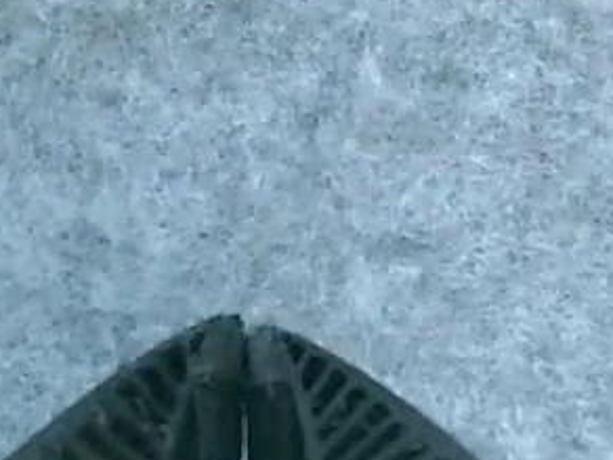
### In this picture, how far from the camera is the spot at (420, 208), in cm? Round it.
Around 14 centimeters

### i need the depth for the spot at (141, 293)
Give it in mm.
Around 146 millimeters

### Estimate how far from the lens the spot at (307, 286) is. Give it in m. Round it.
Around 0.14 meters

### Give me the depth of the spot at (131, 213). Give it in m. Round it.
Around 0.15 meters

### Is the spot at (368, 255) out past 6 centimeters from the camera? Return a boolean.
True

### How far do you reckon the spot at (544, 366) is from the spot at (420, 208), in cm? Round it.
Around 3 centimeters

